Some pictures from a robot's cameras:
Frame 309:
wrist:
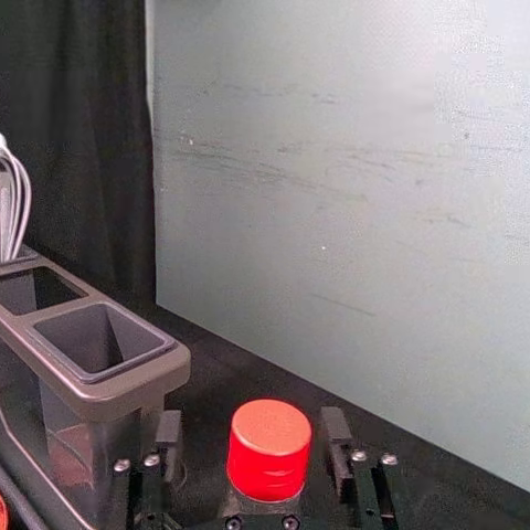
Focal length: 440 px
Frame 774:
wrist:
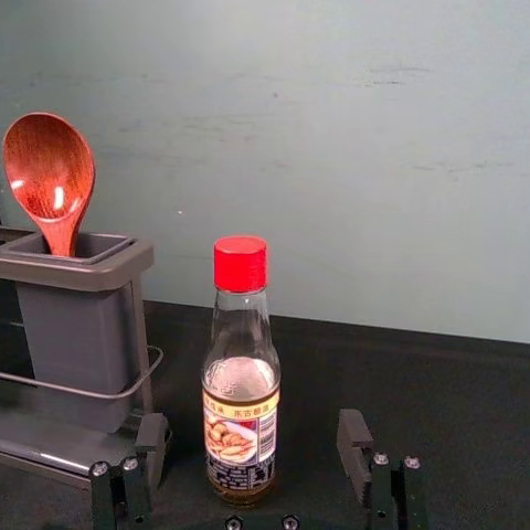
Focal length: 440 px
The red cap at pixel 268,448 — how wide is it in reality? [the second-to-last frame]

Probably around 2.9cm.

